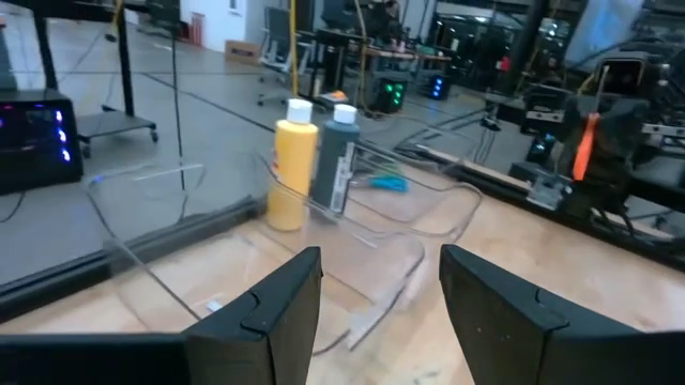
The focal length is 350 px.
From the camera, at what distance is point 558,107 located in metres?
0.458

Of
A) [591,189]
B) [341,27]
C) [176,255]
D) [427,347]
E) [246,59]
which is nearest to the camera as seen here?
[427,347]

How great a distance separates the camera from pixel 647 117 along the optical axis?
0.389 metres

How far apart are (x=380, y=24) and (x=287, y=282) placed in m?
5.034

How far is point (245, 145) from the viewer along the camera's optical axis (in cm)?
312.1

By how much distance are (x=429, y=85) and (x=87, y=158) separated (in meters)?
4.366

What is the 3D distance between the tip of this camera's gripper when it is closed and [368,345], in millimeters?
246

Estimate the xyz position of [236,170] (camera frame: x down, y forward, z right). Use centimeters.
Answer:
(-3.1, 41.6, -13.1)

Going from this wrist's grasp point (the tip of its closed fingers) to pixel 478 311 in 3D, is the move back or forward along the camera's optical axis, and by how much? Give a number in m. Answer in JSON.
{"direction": "back", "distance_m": 0.029}

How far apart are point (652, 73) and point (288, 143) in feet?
1.422

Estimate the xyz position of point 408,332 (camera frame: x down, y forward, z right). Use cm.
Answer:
(13.7, 34.7, 6.3)

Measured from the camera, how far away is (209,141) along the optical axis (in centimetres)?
303.7

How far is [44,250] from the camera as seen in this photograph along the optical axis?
155.4 centimetres

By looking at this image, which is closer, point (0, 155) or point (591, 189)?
point (591, 189)

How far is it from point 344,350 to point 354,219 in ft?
0.783

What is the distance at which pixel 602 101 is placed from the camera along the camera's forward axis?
1.340 feet

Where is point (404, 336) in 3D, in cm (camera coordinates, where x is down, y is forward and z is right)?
(13.8, 34.0, 5.8)

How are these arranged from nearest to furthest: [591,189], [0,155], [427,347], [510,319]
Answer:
[510,319]
[427,347]
[591,189]
[0,155]

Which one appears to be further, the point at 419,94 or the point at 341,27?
the point at 419,94

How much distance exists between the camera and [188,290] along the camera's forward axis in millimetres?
343

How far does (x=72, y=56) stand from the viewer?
3800 mm

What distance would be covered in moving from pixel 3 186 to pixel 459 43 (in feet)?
16.423

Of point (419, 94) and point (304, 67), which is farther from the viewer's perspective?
point (419, 94)

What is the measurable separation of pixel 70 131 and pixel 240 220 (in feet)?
7.396

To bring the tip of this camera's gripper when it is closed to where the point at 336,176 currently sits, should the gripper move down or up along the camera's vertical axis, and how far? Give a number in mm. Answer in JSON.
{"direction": "up", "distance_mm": 44}

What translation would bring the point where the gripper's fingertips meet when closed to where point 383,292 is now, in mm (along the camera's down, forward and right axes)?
(90, 284, 33)

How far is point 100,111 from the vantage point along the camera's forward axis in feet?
9.693
